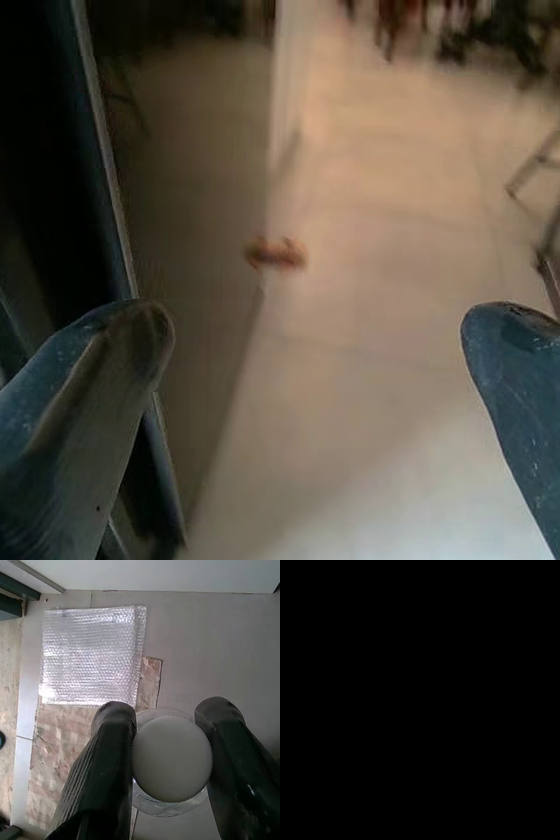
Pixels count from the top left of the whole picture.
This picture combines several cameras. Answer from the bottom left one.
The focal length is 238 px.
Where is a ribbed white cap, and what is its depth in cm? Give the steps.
Pixel: (171, 759)
Endpoints: (166, 801), (177, 716)
Span in the image = sqrt((177 - 166)^2 + (801 - 716)^2) = 86 px
Real span ≈ 2.7 cm
Distance from the camera = focal length * real span / span in the image = 238 * 2.7 / 86 = 7.5 cm
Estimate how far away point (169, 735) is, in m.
0.078
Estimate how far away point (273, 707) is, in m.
0.588
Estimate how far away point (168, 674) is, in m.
0.654
